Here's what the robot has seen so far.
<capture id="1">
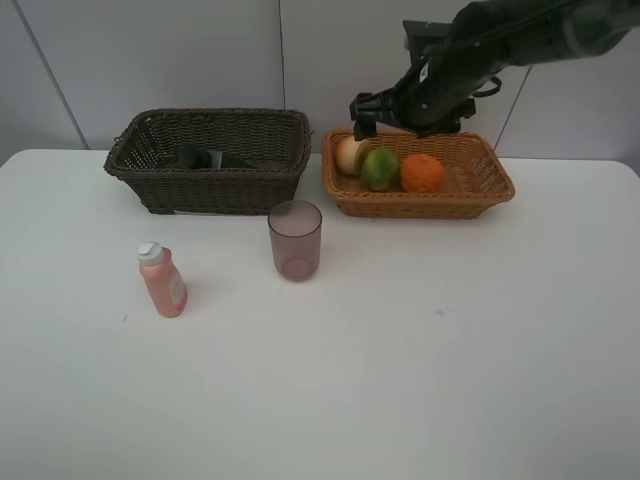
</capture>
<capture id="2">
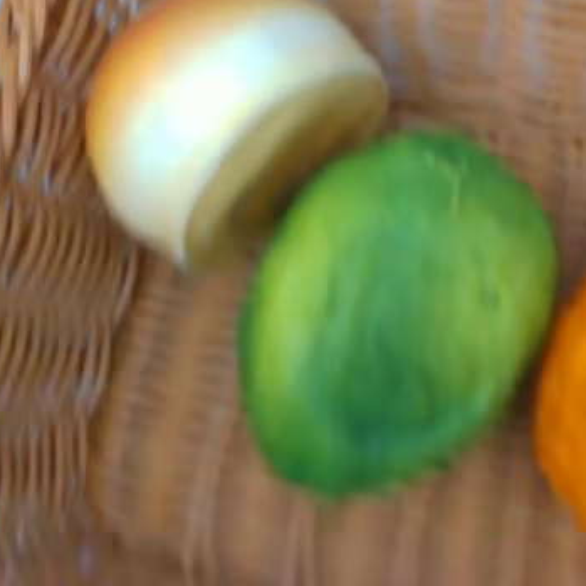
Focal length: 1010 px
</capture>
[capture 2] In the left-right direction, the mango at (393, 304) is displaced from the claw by twenty-one millimetres to the right.
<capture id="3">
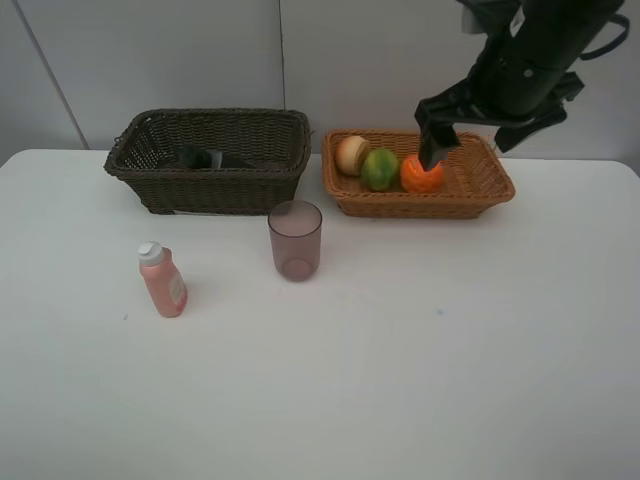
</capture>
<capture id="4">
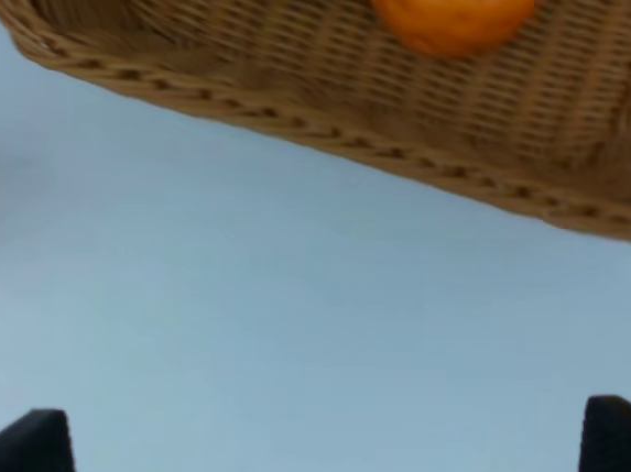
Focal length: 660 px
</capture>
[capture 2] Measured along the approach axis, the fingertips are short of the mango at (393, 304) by eighty-four millimetres.
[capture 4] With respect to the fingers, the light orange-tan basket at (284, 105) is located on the left.
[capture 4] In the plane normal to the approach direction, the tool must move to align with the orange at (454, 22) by fifty-five millimetres to the right and sixty-three millimetres up.
